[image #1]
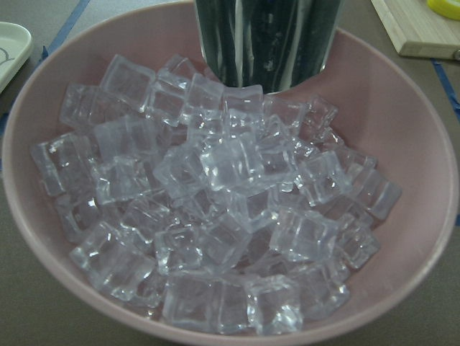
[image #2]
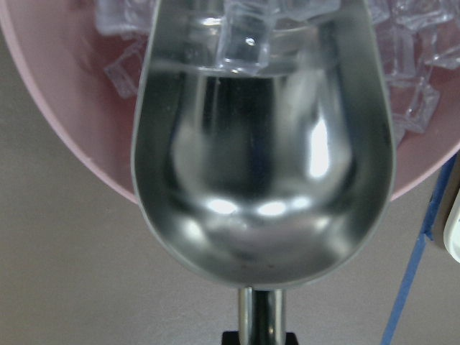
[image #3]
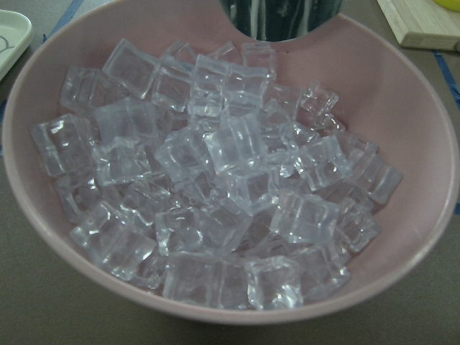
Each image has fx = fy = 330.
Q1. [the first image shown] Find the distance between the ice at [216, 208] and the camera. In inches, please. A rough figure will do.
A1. Estimated at 7 in.

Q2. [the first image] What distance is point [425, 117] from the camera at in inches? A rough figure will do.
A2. It's 7 in away.

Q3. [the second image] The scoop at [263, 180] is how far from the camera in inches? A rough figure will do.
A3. I'd estimate 6 in.

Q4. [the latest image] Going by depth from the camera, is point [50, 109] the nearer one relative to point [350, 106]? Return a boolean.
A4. true

